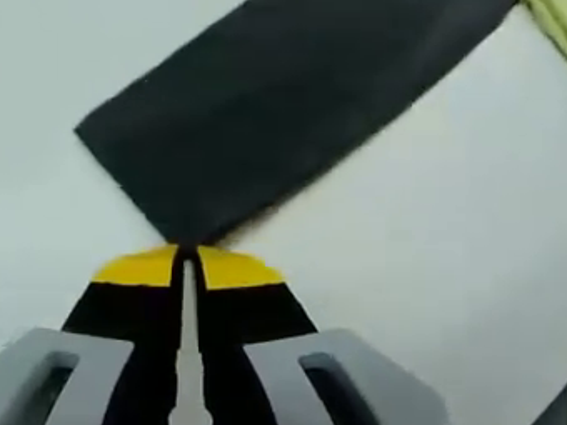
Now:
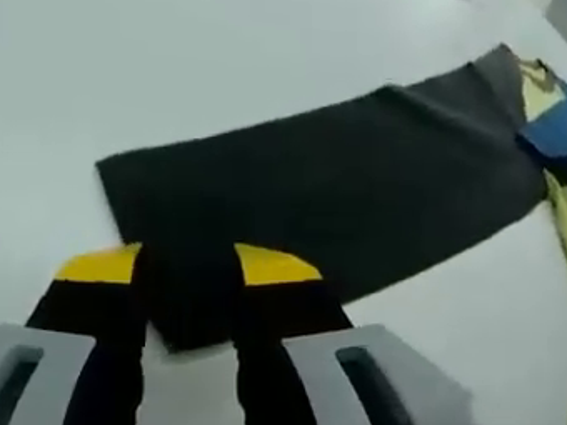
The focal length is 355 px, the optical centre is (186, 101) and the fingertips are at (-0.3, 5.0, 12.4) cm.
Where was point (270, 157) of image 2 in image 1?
[220, 59]
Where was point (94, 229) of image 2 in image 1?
[97, 194]
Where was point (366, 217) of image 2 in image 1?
[329, 79]
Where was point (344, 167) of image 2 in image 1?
[292, 42]
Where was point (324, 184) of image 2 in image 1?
[277, 64]
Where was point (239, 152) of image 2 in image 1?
[191, 66]
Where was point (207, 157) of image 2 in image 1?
[164, 82]
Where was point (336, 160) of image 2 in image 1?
[282, 39]
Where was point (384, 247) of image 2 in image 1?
[358, 100]
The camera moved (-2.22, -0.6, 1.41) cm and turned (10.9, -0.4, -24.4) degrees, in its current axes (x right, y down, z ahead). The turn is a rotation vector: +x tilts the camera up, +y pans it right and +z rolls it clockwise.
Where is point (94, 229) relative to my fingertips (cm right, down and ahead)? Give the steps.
In image 1: (97, 194)
Lens distortion: small
Corrected for the turn = (97, 194) rotated by (-10.9, 0.4, 24.4) degrees = (47, 220)
Parallax in x = 47 − 94 = -47 px
Pixels from centre = 47 − 186 = -139 px
Depth = (focal length × move right − pixels from centre × move ahead) ÷ parallax = (355 × (-2.22) − (-139) × 1.41) ÷ (-47) = (-788.1 − (-195.99)) ÷ (-47) = -592.11 ÷ (-47) = 12.6 cm
Right of the camera ≈ -3.5 cm
Down from the camera ≈ 4.9 cm
Offset = (right, down, depth) − fingertips = (-3.5, 4.9, 12.6) − (-0.3, 5.0, 12.4) = (-3.2, -0.1, 0.2) cm
Would the fingertips close on that exact spot? maybe
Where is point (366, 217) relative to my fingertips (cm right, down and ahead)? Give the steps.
In image 1: (329, 79)
Lens distortion: too large to triangulate
Depth by eye ≈ 14.8 cm
Right of the camera ≈ 8.6 cm
Down from the camera ≈ 5.6 cm
Offset = (right, down, depth) − fingertips = (8.6, 5.6, 14.8) − (-0.3, 5.0, 12.4) = (8.9, 0.6, 2.4) cm
Would the fingertips close on that exact spot? no
